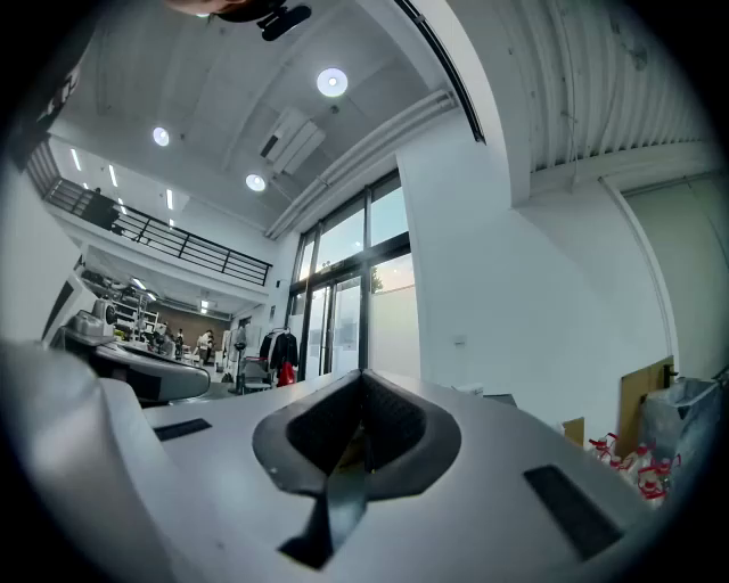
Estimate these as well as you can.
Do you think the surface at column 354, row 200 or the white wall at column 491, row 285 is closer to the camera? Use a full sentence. Comparing the surface at column 354, row 200 and the white wall at column 491, row 285, the smaller distance from the camera belongs to the white wall at column 491, row 285.
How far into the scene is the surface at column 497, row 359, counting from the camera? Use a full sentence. The distance between the lens and the surface at column 497, row 359 is 1.10 m.
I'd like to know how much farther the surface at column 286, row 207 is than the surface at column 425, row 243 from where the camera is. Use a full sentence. From the viewpoint, the surface at column 286, row 207 is farther than the surface at column 425, row 243 by approximately 3.41 m.
